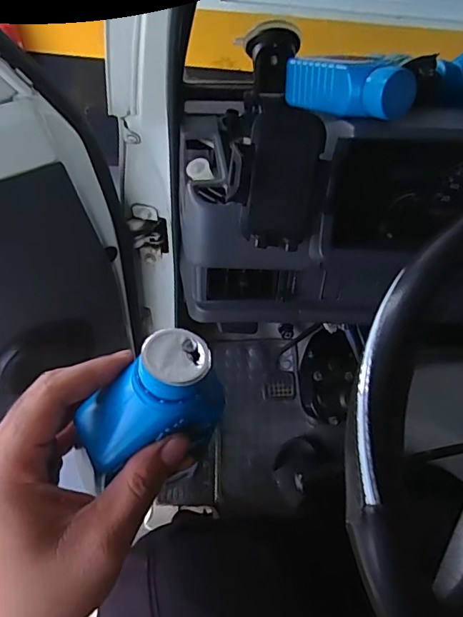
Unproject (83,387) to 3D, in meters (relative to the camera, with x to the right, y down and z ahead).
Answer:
(-0.074, 0.040, 0.235)

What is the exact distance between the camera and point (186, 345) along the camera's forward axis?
237mm

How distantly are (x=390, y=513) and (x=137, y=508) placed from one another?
144 mm

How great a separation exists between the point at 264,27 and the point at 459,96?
21.6cm

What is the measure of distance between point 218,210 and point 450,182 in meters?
0.260

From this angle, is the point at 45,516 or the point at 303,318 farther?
the point at 303,318

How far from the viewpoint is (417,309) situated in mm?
293

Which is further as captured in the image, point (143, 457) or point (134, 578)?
point (134, 578)

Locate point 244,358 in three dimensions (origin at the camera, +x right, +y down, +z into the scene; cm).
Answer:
(2.9, 11.7, 110.0)

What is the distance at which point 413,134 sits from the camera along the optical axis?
0.492 meters

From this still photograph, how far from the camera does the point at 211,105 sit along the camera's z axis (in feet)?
1.878

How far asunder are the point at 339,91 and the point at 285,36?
136 mm

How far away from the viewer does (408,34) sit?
4.721ft

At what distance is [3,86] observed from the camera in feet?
1.621

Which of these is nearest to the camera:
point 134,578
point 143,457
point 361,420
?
point 143,457

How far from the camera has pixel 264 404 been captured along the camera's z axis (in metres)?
1.056

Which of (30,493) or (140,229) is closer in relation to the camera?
(30,493)

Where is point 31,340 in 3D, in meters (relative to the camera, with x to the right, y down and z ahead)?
(-0.308, 0.049, 0.721)

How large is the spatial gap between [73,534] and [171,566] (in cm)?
26.1

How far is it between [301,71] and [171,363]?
0.357 meters

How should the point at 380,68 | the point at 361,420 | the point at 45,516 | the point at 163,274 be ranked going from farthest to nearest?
the point at 163,274 > the point at 380,68 > the point at 361,420 > the point at 45,516

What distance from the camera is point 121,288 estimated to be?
80.2 cm

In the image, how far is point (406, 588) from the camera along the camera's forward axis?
27.4 cm
